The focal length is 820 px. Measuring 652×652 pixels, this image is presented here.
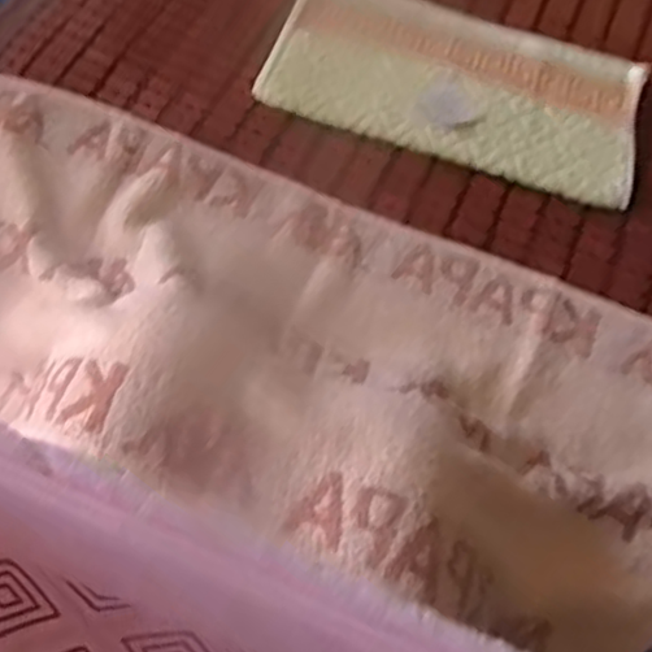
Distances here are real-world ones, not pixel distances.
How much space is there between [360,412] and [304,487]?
0.184 ft

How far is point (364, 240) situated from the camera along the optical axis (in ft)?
2.078

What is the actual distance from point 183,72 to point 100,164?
130mm

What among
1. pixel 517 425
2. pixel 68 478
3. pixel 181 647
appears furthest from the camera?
pixel 517 425

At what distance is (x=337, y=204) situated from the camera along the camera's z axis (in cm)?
64.5

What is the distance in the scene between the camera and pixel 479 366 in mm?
605

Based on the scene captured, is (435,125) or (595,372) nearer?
(595,372)

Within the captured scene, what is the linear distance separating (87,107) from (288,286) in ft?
0.754

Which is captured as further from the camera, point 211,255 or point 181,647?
point 211,255

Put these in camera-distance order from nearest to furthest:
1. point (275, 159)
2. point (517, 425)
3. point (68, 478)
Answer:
point (68, 478), point (517, 425), point (275, 159)

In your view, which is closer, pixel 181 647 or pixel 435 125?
pixel 181 647

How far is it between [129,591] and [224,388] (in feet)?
0.650

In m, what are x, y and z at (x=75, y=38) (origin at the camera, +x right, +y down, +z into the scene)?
(-0.219, -0.252, 0.688)

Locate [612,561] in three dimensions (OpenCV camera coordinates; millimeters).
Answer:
(181, 152, 566)

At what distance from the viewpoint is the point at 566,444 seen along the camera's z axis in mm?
593

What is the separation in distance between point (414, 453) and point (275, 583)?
0.776 ft

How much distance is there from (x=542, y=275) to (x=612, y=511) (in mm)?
179

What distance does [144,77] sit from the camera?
68.9 centimetres

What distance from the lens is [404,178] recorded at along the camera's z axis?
2.223 feet

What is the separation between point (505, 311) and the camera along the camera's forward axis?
628 millimetres

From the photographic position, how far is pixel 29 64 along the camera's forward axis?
666 millimetres

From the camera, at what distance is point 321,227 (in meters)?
0.632

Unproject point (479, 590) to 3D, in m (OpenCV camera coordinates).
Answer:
(0.088, 0.155, 0.506)
